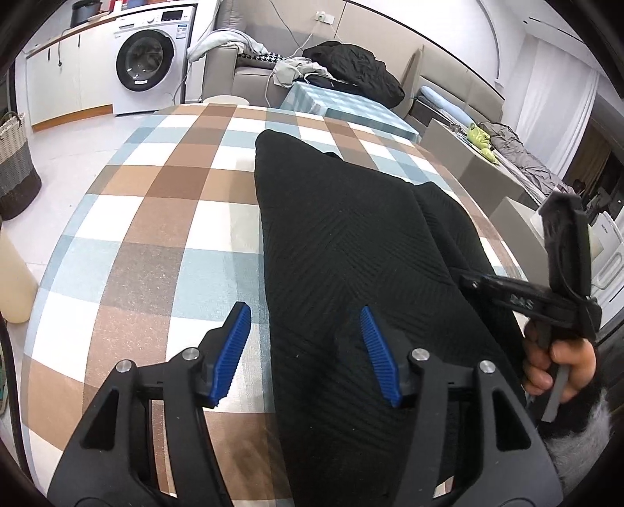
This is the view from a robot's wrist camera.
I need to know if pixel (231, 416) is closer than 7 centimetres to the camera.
no
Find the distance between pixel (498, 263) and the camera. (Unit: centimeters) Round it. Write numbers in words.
thirty-eight centimetres
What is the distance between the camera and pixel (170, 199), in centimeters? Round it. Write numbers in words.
twenty-five centimetres
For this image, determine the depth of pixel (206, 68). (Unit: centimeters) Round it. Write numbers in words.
one hundred twenty-three centimetres
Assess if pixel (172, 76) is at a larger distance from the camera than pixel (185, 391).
yes
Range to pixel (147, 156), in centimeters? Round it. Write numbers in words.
twenty-nine centimetres
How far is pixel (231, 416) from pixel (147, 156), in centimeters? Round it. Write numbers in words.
thirty-six centimetres
